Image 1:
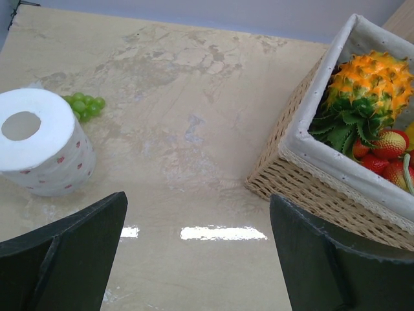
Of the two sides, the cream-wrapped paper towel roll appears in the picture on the left.
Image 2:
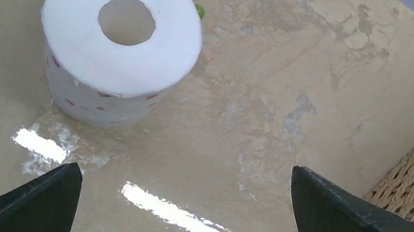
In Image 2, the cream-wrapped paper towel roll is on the left.
